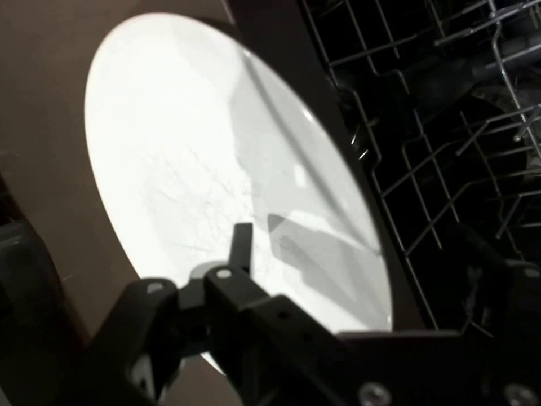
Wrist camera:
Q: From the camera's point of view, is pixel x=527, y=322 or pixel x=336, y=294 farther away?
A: Pixel x=336, y=294.
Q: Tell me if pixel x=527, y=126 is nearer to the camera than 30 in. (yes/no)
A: Yes.
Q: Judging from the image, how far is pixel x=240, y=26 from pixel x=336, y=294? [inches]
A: Approx. 4.3 in.
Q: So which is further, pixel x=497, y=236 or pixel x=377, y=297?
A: Pixel x=497, y=236.
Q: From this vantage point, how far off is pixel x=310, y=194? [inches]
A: Approx. 5.8 in.
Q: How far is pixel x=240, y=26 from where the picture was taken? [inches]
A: Approx. 6.1 in.
